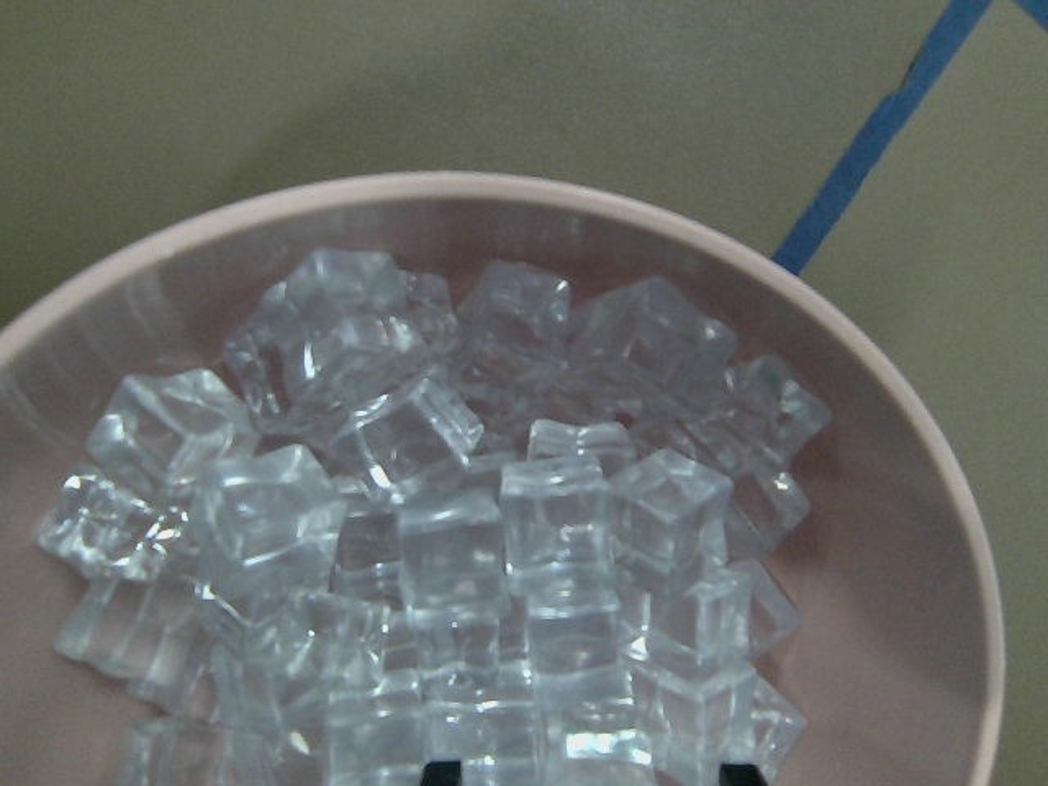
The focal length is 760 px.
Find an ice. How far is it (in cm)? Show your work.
Pixel: (166, 426)
Edge pixels: (131, 376), (197, 475)
Apparent span = √((197 - 131)² + (475 - 376)²) = 119 px
Physical span ≈ 2.4 cm
Distance = focal length · physical span / apparent span = 760 · 2.4 / 119 = 15.3 cm
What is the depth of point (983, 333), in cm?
23.1
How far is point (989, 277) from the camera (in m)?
0.227
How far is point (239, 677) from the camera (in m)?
0.172
